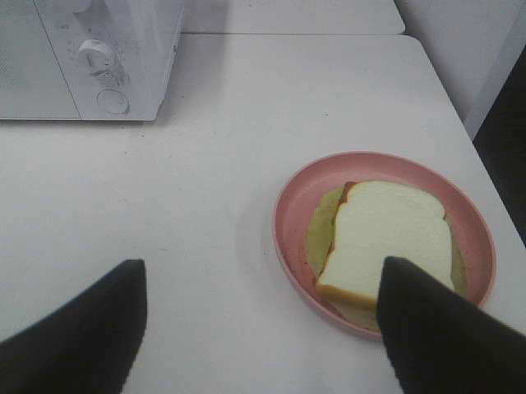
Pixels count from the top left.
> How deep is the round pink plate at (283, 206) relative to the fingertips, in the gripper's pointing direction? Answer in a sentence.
Counting only the direction the gripper points, the round pink plate at (283, 206) is ahead of the jaw tips by 28.2 cm.
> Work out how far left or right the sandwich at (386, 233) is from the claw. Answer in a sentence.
I need to move sideways to line up with the sandwich at (386, 233), and the move is 11.5 cm to the right.
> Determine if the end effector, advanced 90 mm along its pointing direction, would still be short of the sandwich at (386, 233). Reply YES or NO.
YES
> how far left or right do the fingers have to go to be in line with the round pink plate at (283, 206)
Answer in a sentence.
Laterally, the round pink plate at (283, 206) lies away from the gripper tips by 2.7 cm to the right.
